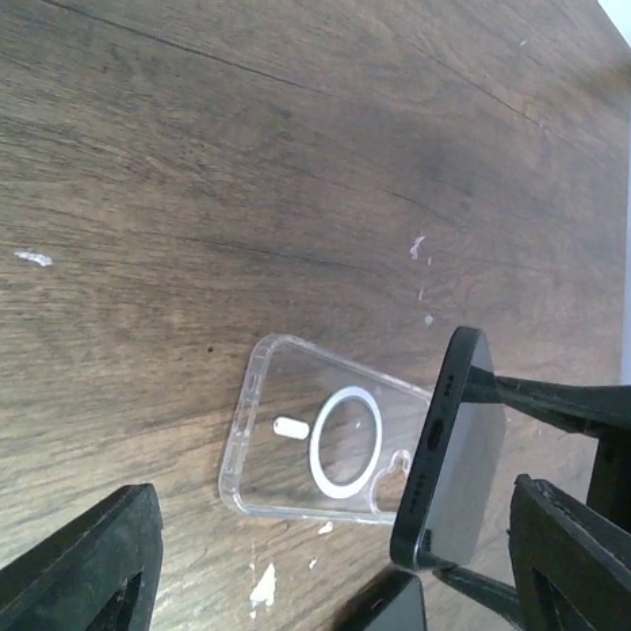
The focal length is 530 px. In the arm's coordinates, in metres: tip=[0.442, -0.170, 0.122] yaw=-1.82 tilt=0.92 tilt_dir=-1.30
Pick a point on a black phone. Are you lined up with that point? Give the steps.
Black phone: at (387, 612)
Going straight down, the gripper lands at: (73, 425)
Offset right in the image ≈ 0.159 m
Offset up in the image ≈ -0.130 m
Image right, in the arm's axes = (cos(yaw), sin(yaw)) = (cos(-1.82), sin(-1.82)) = (-0.247, -0.969)
Image up, in the arm's axes = (-sin(yaw), cos(yaw)) = (0.969, -0.247)
Move = offset right * image right + offset up * image up = 0.159 * (-0.247, -0.969) + (-0.130) * (0.969, -0.247) = (-0.165, -0.122) m
Target = tip + move = (0.442, -0.170) + (-0.165, -0.122) = (0.277, -0.292) m
Distance to move = sqrt((-0.165)^2 + (-0.122)^2) = 0.205 m
Lined up (within 0.02 m)? 0.205 >= 0.02, so no
